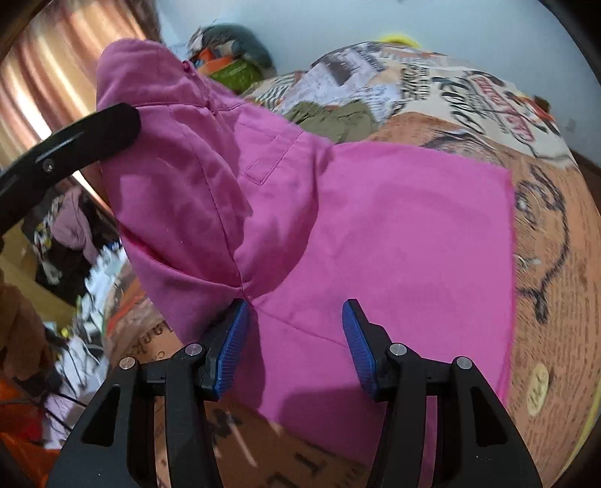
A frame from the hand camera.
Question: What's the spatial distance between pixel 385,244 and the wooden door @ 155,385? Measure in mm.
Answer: This image doesn't seem to have a wooden door in it.

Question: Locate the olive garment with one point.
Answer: 334,116

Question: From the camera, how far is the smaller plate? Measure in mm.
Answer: No smaller plate in view, so I can't say.

